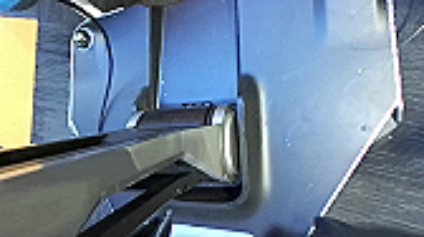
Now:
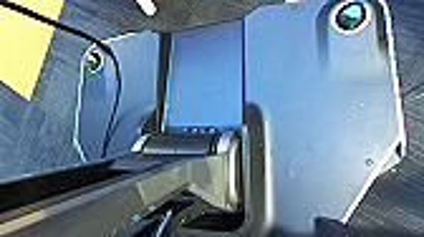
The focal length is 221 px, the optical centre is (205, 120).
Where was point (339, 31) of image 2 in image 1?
out of view
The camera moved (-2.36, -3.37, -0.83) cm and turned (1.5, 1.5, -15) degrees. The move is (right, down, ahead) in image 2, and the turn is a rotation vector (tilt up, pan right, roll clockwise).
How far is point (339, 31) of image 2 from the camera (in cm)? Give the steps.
Same point in image 1: out of view, so can't triangulate
Estimated depth ≈ 36.2 cm
